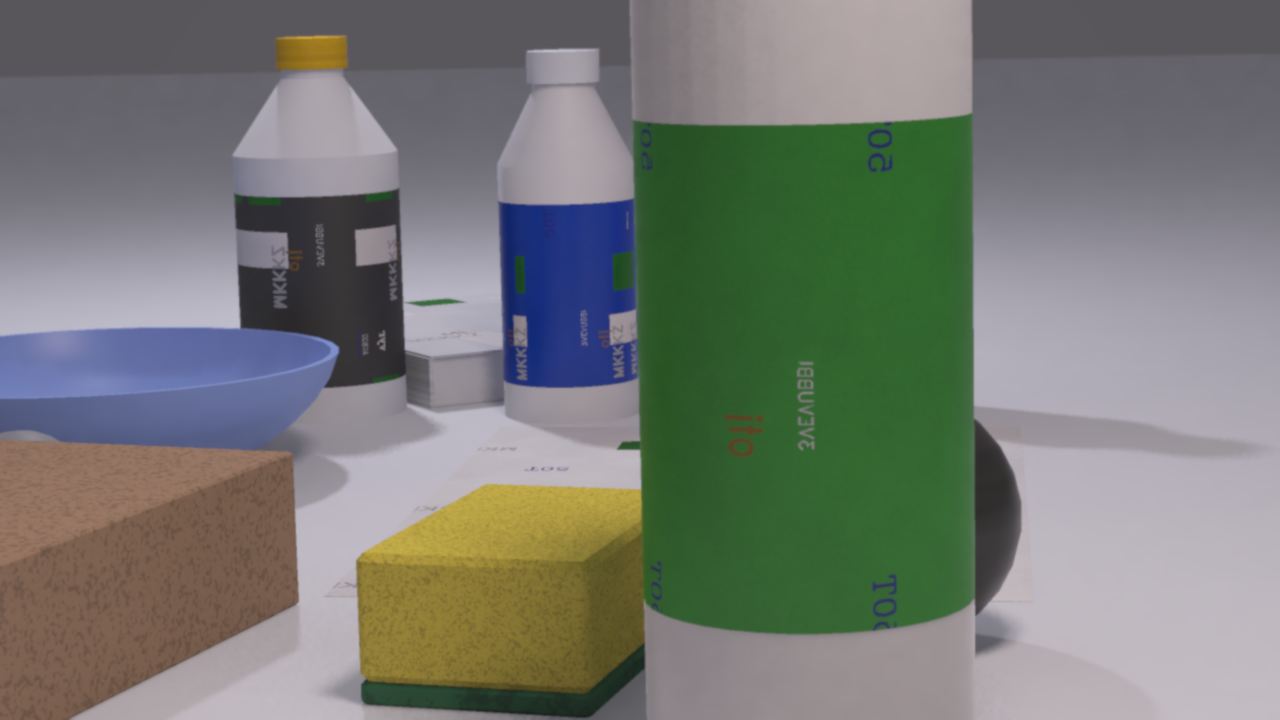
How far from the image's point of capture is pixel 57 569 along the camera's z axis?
659 millimetres

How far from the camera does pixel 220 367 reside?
1.07m

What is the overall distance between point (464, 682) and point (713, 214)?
6.30 inches

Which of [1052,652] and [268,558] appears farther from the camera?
[268,558]

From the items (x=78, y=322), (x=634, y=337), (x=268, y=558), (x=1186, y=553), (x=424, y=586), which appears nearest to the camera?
(x=424, y=586)

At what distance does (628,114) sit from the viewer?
3502 millimetres

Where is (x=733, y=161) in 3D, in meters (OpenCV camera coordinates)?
(0.020, -0.042, 0.563)

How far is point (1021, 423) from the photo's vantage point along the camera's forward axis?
106.6cm

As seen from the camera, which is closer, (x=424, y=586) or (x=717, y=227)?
(x=717, y=227)

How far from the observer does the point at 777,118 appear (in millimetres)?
558

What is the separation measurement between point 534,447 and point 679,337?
46.3cm

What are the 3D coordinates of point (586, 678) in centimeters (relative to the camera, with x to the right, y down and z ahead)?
(-1.3, 7.9, 65.5)

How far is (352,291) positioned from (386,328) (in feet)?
0.08

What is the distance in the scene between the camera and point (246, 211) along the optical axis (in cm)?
110.5

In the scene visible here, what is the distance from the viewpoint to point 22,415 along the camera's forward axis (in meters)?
0.91

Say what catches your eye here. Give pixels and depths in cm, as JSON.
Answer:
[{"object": "sponge", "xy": [507, 603], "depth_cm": 65.7}]

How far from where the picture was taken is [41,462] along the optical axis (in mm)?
769

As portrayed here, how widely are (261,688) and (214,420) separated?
258 mm
